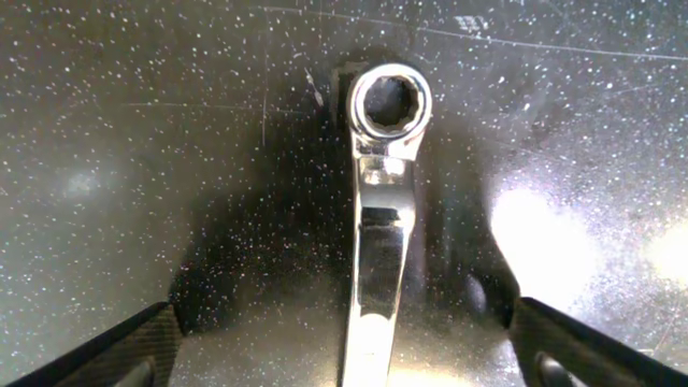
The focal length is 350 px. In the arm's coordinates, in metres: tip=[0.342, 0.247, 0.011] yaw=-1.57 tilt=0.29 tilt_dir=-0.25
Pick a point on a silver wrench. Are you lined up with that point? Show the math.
Silver wrench: at (385, 144)
Going straight down, the gripper lands at: (337, 318)
Error right in the picture ≈ 0.012 m
Error up in the picture ≈ 0.049 m
Picture right, in the arm's axes = (cos(yaw), sin(yaw)) = (cos(-1.57), sin(-1.57)) = (0.001, -1.000)
Picture up, in the arm's axes = (-sin(yaw), cos(yaw)) = (1.000, 0.001)
Move = error right × picture right + error up × picture up = 0.012 × (0.001, -1.000) + 0.049 × (1.000, 0.001) = (0.049, -0.012) m
Goal = tip + move = (0.342, 0.247) + (0.049, -0.012) = (0.391, 0.235) m
Length of the move = √(0.049² + (-0.012)²) = 0.050 m
Lined up (within 0.02 m)? 0.050 ≥ 0.02, so no
